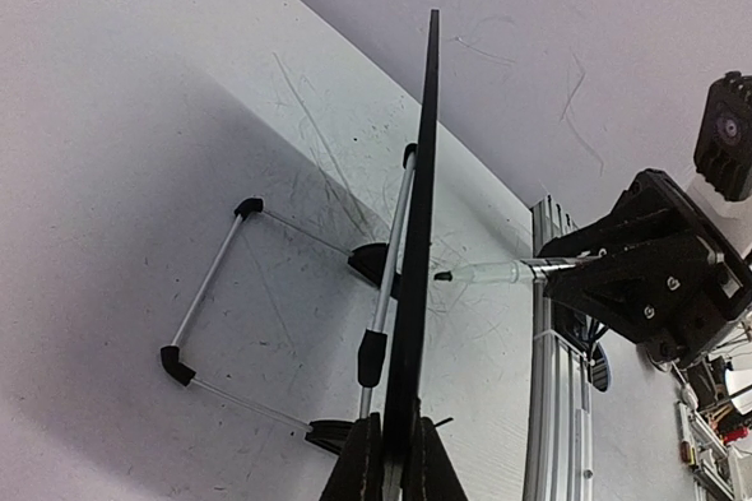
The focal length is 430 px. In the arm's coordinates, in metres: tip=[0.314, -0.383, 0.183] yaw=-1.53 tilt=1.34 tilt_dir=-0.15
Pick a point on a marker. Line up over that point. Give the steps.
Marker: pixel (519, 270)
Going straight down, the gripper lands at: (198, 492)
Offset right in the image ≈ 0.061 m
Offset up in the image ≈ 0.078 m
Image right, in the arm's axes = (cos(yaw), sin(yaw)) = (cos(-1.53), sin(-1.53)) = (0.041, -0.999)
Image up, in the arm's axes = (-sin(yaw), cos(yaw)) = (0.999, 0.041)
Move = offset right × image right + offset up × image up = 0.061 × (0.041, -0.999) + 0.078 × (0.999, 0.041) = (0.080, -0.058) m
Target = tip + move = (0.314, -0.383) + (0.080, -0.058) = (0.394, -0.441) m
Length of the move = √(0.080² + (-0.058)²) = 0.099 m
Already lined up (within 0.02 m)? 0.099 ≥ 0.02, so no
